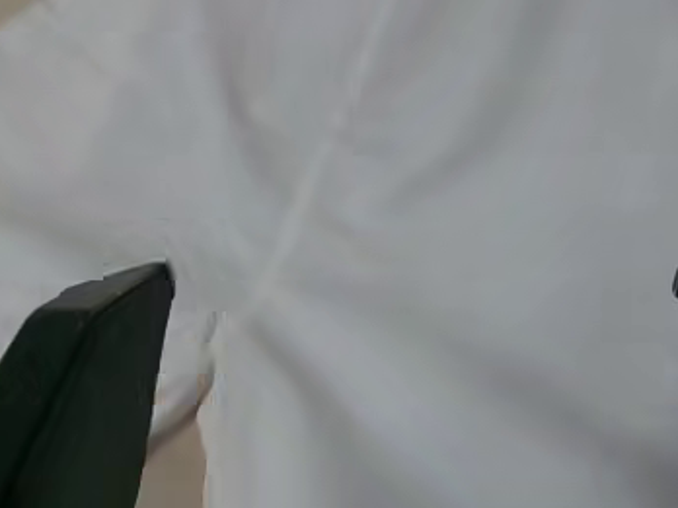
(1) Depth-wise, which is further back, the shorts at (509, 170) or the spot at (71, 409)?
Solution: The shorts at (509, 170), I'd say.
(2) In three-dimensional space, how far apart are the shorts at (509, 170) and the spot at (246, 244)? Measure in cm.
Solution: I'd say 8.8 cm.
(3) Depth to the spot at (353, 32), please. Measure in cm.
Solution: 28.2 cm from the camera.
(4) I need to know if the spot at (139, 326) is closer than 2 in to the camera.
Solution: No
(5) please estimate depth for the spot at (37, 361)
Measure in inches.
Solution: I'd say 2.8 in.
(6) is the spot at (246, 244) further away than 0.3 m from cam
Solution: No
